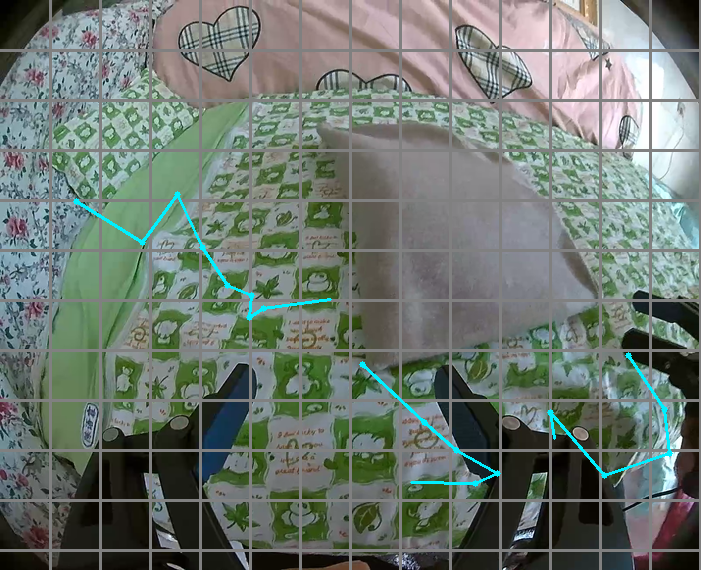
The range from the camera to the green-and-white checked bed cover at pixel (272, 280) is 22.7 cm.
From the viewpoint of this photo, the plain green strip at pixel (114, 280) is 22.1 cm away.
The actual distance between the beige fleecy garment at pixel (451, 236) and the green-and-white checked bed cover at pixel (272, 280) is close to 15.0 cm.
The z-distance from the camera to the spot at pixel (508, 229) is 19.4 cm.
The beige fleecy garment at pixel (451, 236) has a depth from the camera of 18.3 cm.
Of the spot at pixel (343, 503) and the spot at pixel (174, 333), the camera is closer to the spot at pixel (343, 503).
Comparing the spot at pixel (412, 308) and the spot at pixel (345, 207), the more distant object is the spot at pixel (345, 207).
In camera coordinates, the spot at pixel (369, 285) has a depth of 17.9 cm.
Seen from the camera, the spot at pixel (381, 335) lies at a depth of 16.4 cm.
